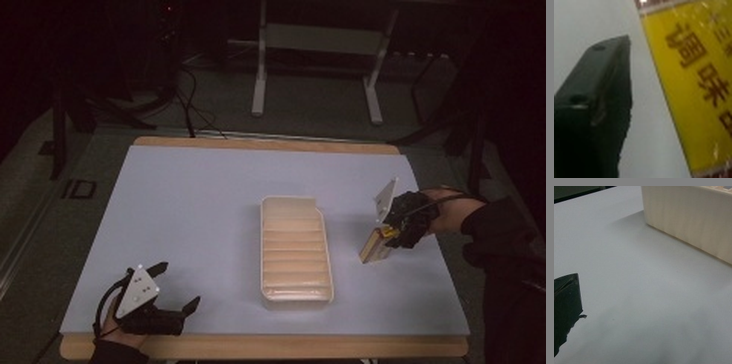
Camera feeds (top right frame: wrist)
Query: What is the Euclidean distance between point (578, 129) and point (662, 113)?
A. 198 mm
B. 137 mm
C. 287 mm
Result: B
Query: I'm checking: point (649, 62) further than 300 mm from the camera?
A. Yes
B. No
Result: B
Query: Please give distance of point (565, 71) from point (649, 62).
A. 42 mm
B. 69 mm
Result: A
